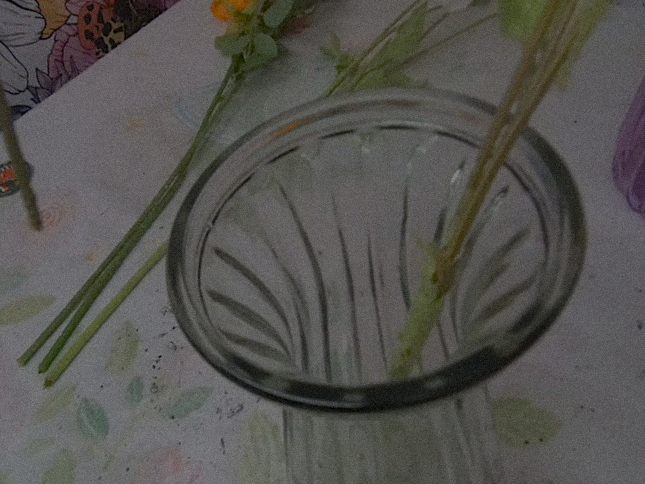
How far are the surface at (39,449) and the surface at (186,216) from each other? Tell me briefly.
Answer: Just about 11.3in.
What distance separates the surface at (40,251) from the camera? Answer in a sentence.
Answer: The camera is 19.1in from the surface at (40,251).
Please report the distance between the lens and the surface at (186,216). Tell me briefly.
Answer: Roughly 6.1in from the viewpoint.
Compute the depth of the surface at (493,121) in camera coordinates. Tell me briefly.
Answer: Estimated at 6.0in.
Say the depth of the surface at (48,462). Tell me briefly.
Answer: Roughly 13.8in from the viewpoint.
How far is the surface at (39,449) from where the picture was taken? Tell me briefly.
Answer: 14.1in, roughly.
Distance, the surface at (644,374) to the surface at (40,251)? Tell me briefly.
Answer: Roughly 17.8in.
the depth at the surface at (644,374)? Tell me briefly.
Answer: Depth: 13.4in.
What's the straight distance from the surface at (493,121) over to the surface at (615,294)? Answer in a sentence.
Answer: I'd say 10.5in.
